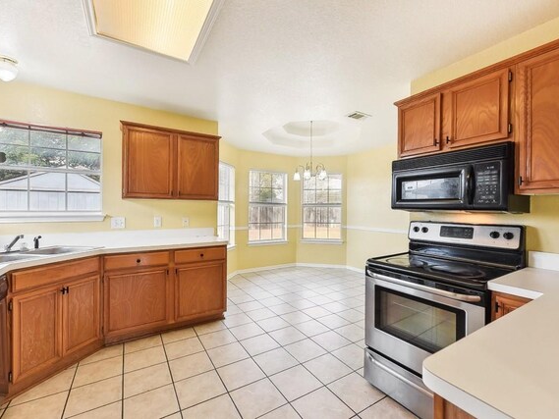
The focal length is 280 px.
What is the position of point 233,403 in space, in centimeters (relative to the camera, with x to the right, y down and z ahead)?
(-30, 130, 185)

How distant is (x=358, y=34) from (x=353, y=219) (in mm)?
4237

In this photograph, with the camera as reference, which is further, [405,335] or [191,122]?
[191,122]

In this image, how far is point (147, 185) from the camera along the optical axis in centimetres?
312

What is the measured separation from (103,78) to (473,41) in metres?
3.09

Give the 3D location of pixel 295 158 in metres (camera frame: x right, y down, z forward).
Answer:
(0.36, -1.12, 6.01)

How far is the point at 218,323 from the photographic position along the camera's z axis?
313 cm

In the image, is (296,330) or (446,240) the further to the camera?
(296,330)

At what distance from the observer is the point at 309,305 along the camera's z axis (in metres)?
3.68

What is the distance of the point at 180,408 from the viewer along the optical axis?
182 cm

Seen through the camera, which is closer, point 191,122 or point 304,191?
point 191,122

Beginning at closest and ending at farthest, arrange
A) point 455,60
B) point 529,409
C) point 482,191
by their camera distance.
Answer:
point 529,409, point 482,191, point 455,60

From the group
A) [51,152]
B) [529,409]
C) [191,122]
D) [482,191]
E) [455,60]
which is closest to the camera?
[529,409]

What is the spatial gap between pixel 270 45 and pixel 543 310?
2199 millimetres

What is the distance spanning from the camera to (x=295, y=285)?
4660 mm

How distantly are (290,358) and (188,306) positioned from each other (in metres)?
1.25

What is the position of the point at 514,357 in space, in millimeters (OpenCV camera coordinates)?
(653, 412, 734)

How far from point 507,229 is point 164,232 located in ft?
11.1

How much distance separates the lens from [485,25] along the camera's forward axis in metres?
1.71

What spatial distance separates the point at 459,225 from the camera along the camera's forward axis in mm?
2100

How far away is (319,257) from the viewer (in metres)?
5.99

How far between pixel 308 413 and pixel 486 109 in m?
2.35

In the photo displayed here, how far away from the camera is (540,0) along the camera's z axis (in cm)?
150
